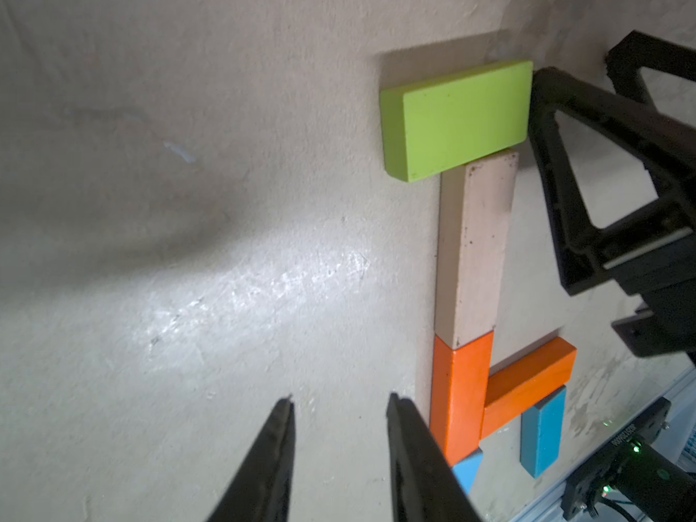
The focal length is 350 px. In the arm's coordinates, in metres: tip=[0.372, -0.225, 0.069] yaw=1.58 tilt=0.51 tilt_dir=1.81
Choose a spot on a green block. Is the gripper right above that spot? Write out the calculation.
Green block: pixel (451, 119)
Where the gripper would land: (295, 327)
Error right in the image ≈ 0.056 m
Error up in the image ≈ 0.069 m
Image right, in the arm's axes = (cos(yaw), sin(yaw)) = (cos(1.58), sin(1.58)) = (-0.009, 1.000)
Image up, in the arm's axes = (-sin(yaw), cos(yaw)) = (-1.000, -0.009)
Move = error right × image right + error up × image up = 0.056 × (-0.009, 1.000) + 0.069 × (-1.000, -0.009) = (-0.070, 0.055) m
New position = tip + move = (0.372, -0.225) + (-0.070, 0.055) = (0.302, -0.170) m
Length of the move = √((-0.070)² + 0.055²) = 0.089 m
Lined up (within 0.02 m)? 0.089 ≥ 0.02, so no
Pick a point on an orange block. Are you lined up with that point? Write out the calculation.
Orange block: pixel (537, 374)
Where the gripper would land: (295, 327)
Error right in the image ≈ 0.158 m
Error up in the image ≈ -0.086 m
Image right, in the arm's axes = (cos(yaw), sin(yaw)) = (cos(1.58), sin(1.58)) = (-0.009, 1.000)
Image up, in the arm's axes = (-sin(yaw), cos(yaw)) = (-1.000, -0.009)
Move = error right × image right + error up × image up = 0.158 × (-0.009, 1.000) + (-0.086) × (-1.000, -0.009) = (0.085, 0.159) m
New position = tip + move = (0.372, -0.225) + (0.085, 0.159) = (0.457, -0.066) m
Length of the move = √(0.085² + 0.159²) = 0.180 m
Lined up (within 0.02 m)? 0.180 ≥ 0.02, so no
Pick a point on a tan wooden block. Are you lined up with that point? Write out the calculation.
Tan wooden block: pixel (475, 185)
Where the gripper would land: (295, 327)
Error right in the image ≈ 0.071 m
Error up in the image ≈ 0.045 m
Image right, in the arm's axes = (cos(yaw), sin(yaw)) = (cos(1.58), sin(1.58)) = (-0.009, 1.000)
Image up, in the arm's axes = (-sin(yaw), cos(yaw)) = (-1.000, -0.009)
Move = error right × image right + error up × image up = 0.071 × (-0.009, 1.000) + 0.045 × (-1.000, -0.009) = (-0.046, 0.071) m
New position = tip + move = (0.372, -0.225) + (-0.046, 0.071) = (0.326, -0.154) m
Length of the move = √((-0.046)² + 0.071²) = 0.085 m
Lined up (within 0.02 m)? 0.085 ≥ 0.02, so no
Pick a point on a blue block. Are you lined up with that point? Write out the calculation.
Blue block: pixel (544, 417)
Where the gripper would land: (295, 327)
Error right in the image ≈ 0.179 m
Error up in the image ≈ -0.133 m
Image right, in the arm's axes = (cos(yaw), sin(yaw)) = (cos(1.58), sin(1.58)) = (-0.009, 1.000)
Image up, in the arm's axes = (-sin(yaw), cos(yaw)) = (-1.000, -0.009)
Move = error right × image right + error up × image up = 0.179 × (-0.009, 1.000) + (-0.133) × (-1.000, -0.009) = (0.131, 0.180) m
New position = tip + move = (0.372, -0.225) + (0.131, 0.180) = (0.503, -0.045) m
Length of the move = √(0.131² + 0.180²) = 0.223 m
Lined up (within 0.02 m)? 0.223 ≥ 0.02, so no
